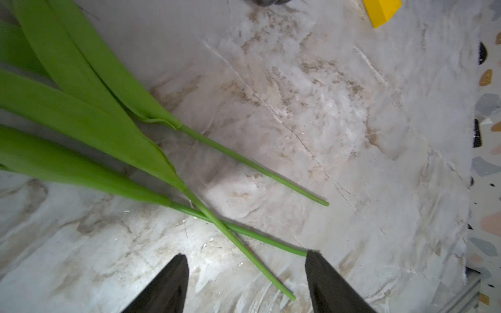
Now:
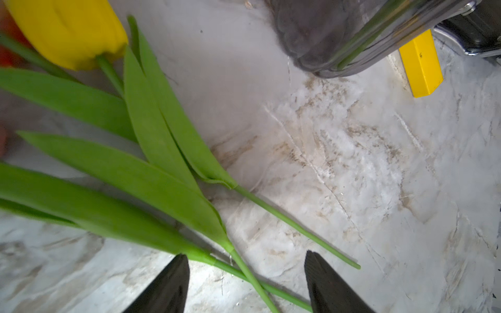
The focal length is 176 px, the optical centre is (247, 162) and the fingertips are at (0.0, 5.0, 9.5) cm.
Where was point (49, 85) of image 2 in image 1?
out of view
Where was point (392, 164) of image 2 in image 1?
[355, 101]
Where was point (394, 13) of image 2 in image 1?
out of view
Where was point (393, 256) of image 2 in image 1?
[364, 193]
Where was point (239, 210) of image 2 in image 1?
[192, 154]
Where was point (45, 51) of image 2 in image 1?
out of view
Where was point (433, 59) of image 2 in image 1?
out of view
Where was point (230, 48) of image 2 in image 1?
out of view
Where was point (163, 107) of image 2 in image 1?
[77, 39]
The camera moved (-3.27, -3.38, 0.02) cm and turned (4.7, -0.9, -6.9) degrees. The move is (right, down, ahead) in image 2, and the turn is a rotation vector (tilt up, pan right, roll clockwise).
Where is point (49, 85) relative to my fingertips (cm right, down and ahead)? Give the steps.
Match in image 1: out of view, so can't triangulate
Depth by eye: about 8.2 cm
Right of the camera: about -9.3 cm
Down from the camera: about -3.4 cm
Offset = (right, down, depth) - fingertips = (-9.3, -3.4, 8.2) - (0.0, 5.0, 9.5) = (-9.3, -8.4, -1.3) cm
Is that point where the fingertips would close? no
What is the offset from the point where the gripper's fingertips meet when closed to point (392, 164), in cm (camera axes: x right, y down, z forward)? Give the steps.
Match in image 1: (355, 101)
Lens distortion: small, but non-square pixels can throw off triangulation
Depth by eye: about 19.2 cm
Right of the camera = (x - centre x) * depth / focal length = (392 - 247) * 19.2 / 176 = 15.8 cm
Down from the camera = (y - centre y) * depth / focal length = (164 - 162) * 19.2 / 176 = 0.2 cm
Offset = (right, down, depth) - fingertips = (15.8, 0.2, 19.2) - (0.0, 5.0, 9.5) = (15.8, -4.8, 9.7) cm
Is that point where the fingertips would close? no
